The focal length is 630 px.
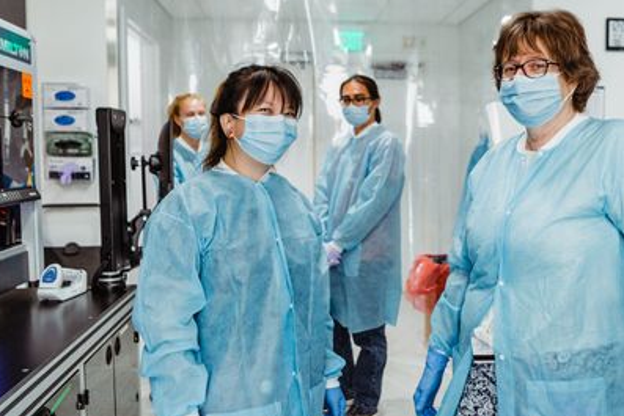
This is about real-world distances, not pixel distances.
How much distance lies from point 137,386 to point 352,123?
4.83ft

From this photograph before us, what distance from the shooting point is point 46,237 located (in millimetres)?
3765

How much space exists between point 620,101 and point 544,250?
3.04 m

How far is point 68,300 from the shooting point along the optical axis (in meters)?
2.08

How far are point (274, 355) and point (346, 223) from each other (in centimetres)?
151

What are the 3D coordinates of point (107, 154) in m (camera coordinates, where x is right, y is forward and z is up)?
(-0.67, 2.18, 0.18)

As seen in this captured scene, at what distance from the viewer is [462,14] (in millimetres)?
4156

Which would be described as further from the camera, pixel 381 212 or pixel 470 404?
pixel 381 212

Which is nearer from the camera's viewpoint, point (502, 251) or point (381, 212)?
point (502, 251)

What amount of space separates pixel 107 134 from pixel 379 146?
1.20 m

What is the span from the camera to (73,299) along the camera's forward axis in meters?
2.10

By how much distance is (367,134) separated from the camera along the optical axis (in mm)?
2932

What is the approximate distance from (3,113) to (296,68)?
6.82ft

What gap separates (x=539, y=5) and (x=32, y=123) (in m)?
2.90

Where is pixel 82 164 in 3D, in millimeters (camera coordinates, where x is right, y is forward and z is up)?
(-1286, 3714, 251)

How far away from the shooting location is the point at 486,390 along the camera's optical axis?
1372 millimetres

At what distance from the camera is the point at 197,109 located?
3.36m

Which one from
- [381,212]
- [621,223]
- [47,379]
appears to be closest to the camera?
[621,223]

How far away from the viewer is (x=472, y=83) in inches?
165

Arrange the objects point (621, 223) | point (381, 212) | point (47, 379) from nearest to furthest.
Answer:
point (621, 223), point (47, 379), point (381, 212)

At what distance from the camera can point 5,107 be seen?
2.16 m

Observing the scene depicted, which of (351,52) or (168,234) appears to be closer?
(168,234)

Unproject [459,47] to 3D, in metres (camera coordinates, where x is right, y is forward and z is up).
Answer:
(1.00, 4.17, 1.08)
